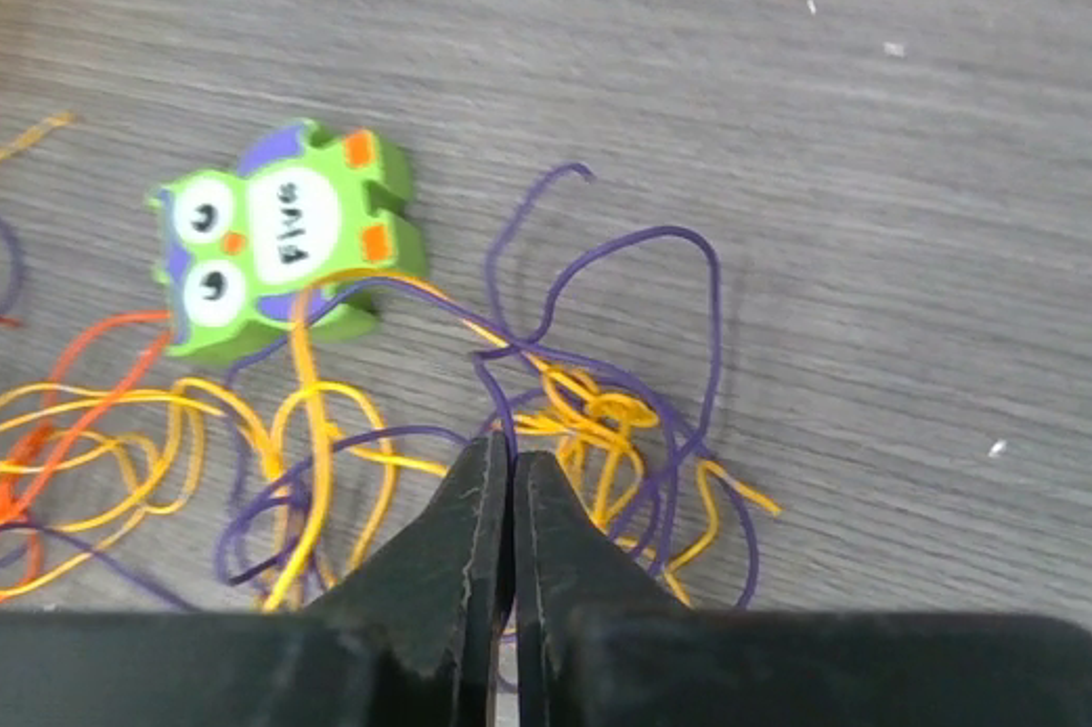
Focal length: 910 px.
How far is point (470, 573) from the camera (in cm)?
9.0
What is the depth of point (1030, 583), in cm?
17.9
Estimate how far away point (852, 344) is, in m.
0.196
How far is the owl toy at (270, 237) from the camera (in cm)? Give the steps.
True size ~ 7.1 cm
Edge pixels: (163, 286), (408, 176)
Size in pixels = sqrt((408 - 163)**2 + (286 - 176)**2) = 269 px
Depth = focal length * true size / size in pixels = 910 * 7.1 / 269 = 24.0 cm
